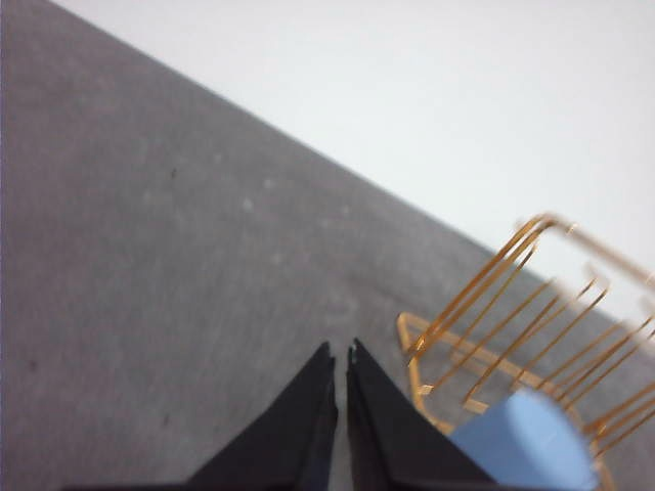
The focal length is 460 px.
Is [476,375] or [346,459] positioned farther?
[476,375]

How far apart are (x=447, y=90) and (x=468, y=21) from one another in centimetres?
9.3

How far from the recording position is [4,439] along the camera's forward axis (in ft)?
0.670

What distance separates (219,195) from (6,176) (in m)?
0.178

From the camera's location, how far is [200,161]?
0.502 m

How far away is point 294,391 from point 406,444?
29 millimetres

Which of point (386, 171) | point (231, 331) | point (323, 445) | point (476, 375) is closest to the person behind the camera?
point (323, 445)

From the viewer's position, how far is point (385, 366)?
39.6cm

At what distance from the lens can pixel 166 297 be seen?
32.2cm

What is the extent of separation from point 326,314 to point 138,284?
0.522 feet

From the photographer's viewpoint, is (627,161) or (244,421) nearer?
(244,421)

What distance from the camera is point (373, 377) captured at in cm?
10.5

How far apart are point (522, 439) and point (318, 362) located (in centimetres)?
16.9

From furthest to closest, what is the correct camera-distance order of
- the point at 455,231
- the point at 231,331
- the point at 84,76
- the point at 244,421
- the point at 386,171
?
the point at 455,231 → the point at 386,171 → the point at 84,76 → the point at 231,331 → the point at 244,421

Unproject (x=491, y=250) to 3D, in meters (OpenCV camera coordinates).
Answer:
(0.270, 0.009, 0.833)

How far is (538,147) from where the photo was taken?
2.427 ft

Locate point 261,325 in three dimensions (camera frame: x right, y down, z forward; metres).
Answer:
(-0.060, 0.061, 0.352)

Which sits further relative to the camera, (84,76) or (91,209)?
(84,76)

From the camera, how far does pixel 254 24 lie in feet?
2.082

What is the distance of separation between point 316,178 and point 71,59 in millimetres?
315

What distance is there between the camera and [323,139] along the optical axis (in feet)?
2.362

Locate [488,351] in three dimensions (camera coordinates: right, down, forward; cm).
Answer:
(16.4, 11.8, 51.8)

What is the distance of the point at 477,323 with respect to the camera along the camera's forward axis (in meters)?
0.557
